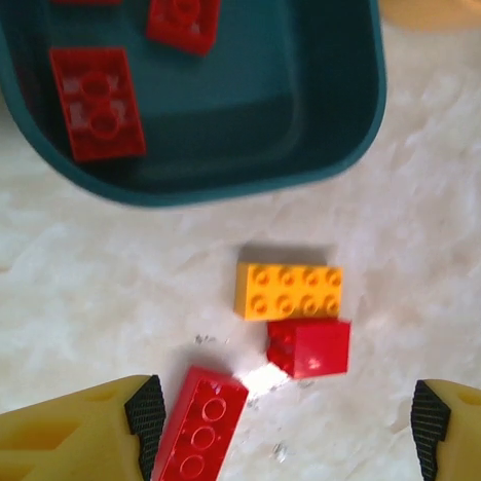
Exchanging the long red brick at (200, 429) with the small red brick at (310, 347), does the long red brick at (200, 429) travel toward the image's right or left side? right
From the camera's view, the space between the yellow-orange brick at (288, 291) and the long red brick at (200, 429) lies on which side of the long red brick at (200, 429), right or left? right
